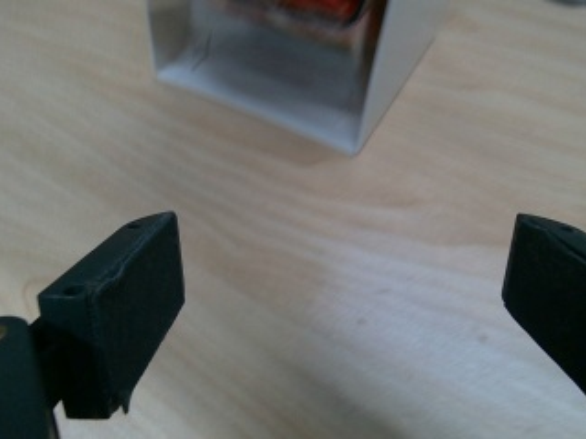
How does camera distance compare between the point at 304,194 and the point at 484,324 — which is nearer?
the point at 484,324

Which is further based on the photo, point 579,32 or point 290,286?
point 579,32

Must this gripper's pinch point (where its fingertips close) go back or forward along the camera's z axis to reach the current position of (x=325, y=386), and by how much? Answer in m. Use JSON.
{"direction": "forward", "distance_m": 0.036}

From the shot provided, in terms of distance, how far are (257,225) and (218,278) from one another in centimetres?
3.1

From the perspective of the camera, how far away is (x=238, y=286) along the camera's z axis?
6.71 inches

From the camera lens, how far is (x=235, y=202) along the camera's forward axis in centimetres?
19.4

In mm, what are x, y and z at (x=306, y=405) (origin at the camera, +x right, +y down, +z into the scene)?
(5, 68, 144)

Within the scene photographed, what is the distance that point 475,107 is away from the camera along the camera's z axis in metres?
0.23

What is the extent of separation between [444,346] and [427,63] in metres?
0.18

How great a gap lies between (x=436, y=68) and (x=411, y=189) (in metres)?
0.10

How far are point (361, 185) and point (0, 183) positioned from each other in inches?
7.13

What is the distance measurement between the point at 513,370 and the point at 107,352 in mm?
145

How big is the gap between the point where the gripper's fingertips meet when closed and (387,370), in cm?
6.7

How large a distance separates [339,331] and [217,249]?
0.07 meters

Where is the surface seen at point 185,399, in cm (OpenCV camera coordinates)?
(-3.9, 6.6, 14.7)

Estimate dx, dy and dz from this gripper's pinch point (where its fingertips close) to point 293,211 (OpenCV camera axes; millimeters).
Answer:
(-13, -10, 78)

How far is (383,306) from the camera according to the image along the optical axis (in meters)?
0.16

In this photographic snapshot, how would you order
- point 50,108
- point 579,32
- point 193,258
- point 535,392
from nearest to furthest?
point 535,392 → point 193,258 → point 50,108 → point 579,32

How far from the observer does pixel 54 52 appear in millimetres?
264

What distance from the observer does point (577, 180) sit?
195 mm

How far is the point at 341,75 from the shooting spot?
242 mm

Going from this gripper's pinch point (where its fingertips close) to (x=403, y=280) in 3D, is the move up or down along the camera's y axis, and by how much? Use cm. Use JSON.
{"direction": "down", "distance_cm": 2.0}

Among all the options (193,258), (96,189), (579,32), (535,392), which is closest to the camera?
(535,392)

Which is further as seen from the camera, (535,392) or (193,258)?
(193,258)

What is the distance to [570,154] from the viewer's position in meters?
0.20

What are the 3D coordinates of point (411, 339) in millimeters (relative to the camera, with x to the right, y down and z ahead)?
(47, 47, 155)

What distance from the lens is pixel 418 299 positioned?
6.47 inches
